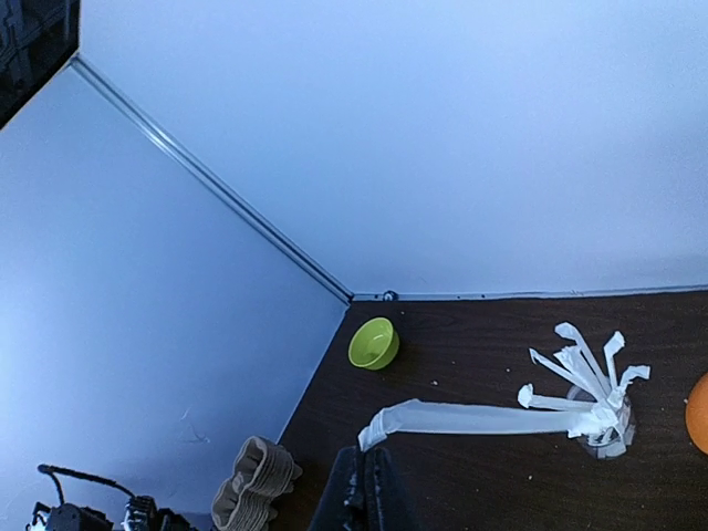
Could you check which is nearer to the camera, point x=587, y=476 or point x=337, y=372?
Answer: Point x=587, y=476
Estimate the distance that separates point x=310, y=419 and point x=470, y=379.
Answer: Around 396 mm
How far is point x=346, y=54 from where the picture was taken?
Answer: Around 404 mm
Distance of point x=310, y=419 from camera < 330 mm? Return a boolean.
Answer: False
From the camera, how far is point x=470, y=379?
Answer: Around 580 mm
